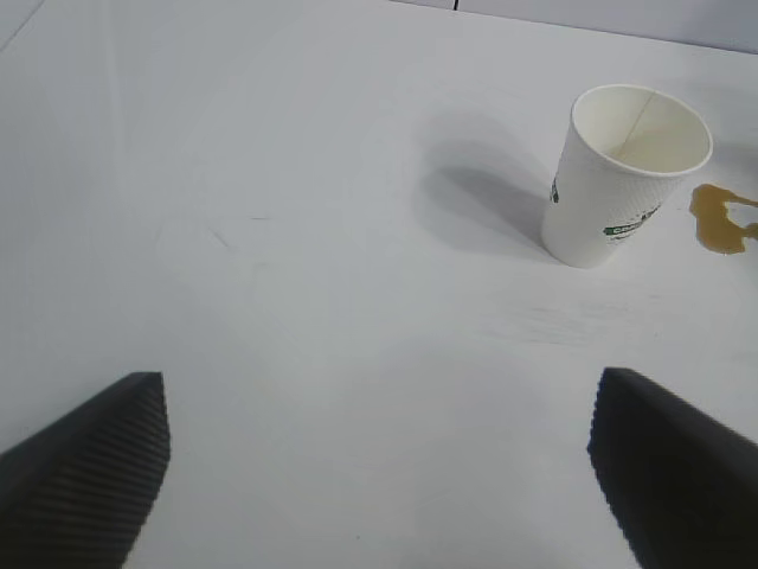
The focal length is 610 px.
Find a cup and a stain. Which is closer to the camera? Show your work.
Cup: pixel (635, 141), depth ~ 45.1 cm
Stain: pixel (719, 234), depth ~ 51.8 cm
Depths: 45.1 < 51.8
Closer: cup
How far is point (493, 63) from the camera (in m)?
0.647
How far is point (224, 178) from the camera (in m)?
0.500
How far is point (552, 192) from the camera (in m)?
0.454
